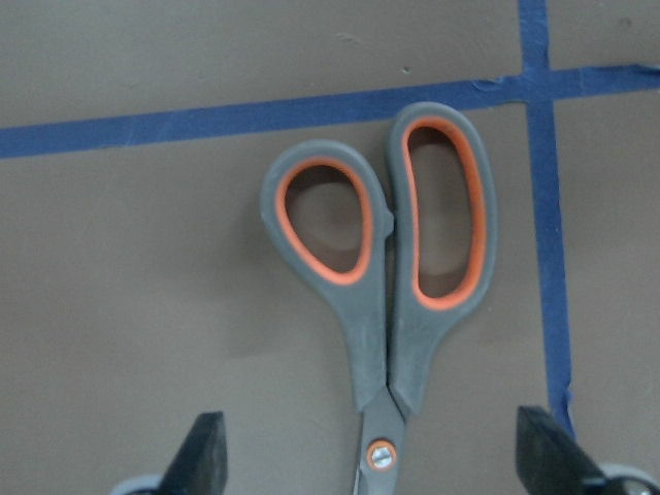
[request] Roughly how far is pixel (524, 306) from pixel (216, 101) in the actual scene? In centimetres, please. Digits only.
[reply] 13.1
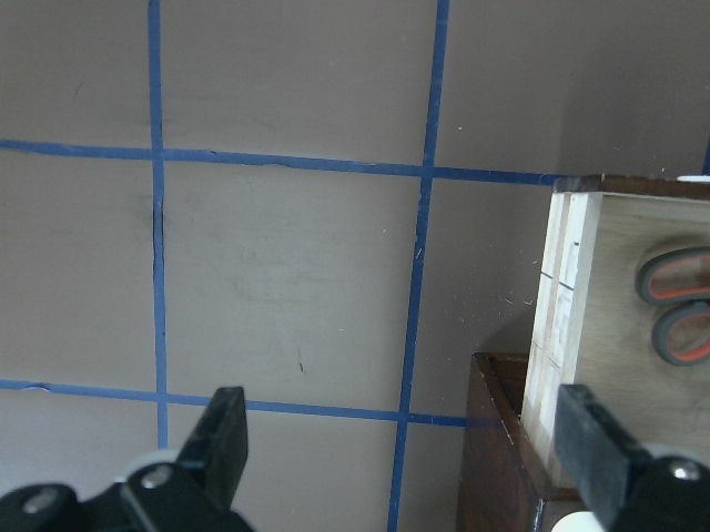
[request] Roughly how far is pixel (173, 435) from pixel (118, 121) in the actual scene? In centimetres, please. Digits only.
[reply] 30.7
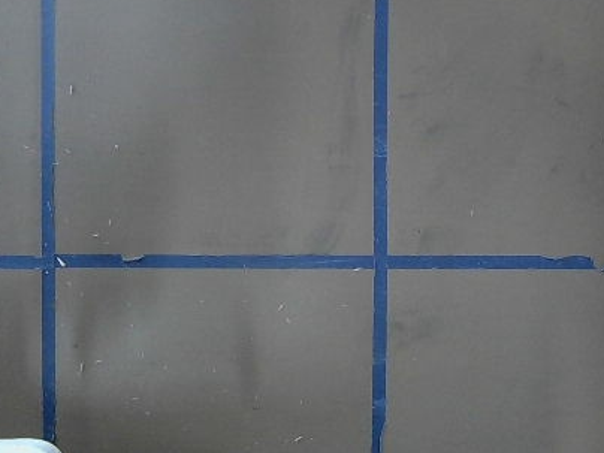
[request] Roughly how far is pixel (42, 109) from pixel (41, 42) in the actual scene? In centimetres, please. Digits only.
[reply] 4.9
